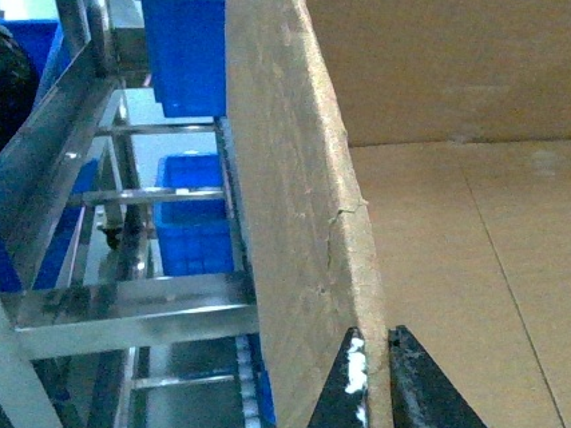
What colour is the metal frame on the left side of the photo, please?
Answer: The metal frame is silvery grey.
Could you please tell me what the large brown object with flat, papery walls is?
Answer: A cardboard box
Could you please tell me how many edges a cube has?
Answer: A cube has twelve edges.
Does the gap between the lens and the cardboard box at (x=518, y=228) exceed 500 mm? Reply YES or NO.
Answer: NO.
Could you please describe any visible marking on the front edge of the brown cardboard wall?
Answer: The edge has a small dark crack or tear partway along it.
